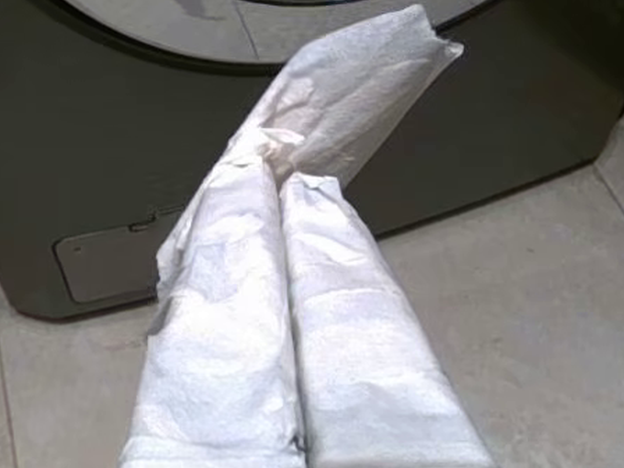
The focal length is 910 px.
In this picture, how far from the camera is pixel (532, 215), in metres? About 1.043 metres
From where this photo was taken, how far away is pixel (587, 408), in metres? About 0.921 metres
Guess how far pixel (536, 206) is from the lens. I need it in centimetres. About 104.7 centimetres
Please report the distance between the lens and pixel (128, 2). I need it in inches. About 23.8 inches
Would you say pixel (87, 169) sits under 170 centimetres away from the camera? Yes
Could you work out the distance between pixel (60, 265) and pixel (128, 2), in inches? About 13.0 inches
